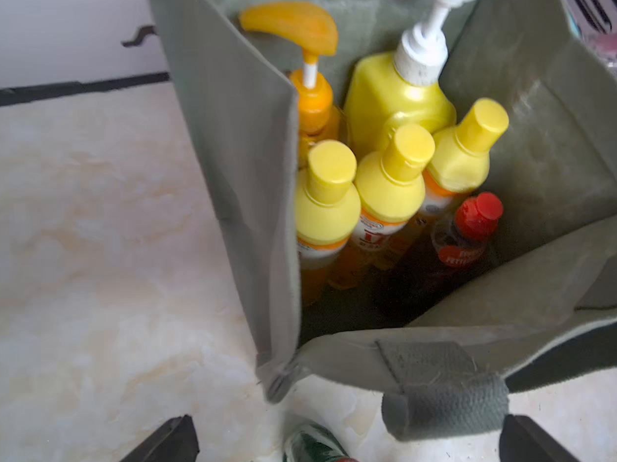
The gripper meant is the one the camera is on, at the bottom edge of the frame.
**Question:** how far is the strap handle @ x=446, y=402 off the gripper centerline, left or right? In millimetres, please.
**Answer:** right: 39 mm

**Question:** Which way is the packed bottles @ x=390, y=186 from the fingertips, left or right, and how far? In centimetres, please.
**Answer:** right: 3.1 cm

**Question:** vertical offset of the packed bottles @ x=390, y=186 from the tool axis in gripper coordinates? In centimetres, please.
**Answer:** up: 2.3 cm

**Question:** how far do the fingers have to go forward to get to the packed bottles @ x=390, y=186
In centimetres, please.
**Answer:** roughly 15.6 cm

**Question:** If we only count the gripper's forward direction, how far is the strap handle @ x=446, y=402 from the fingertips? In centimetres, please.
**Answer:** roughly 2.6 cm

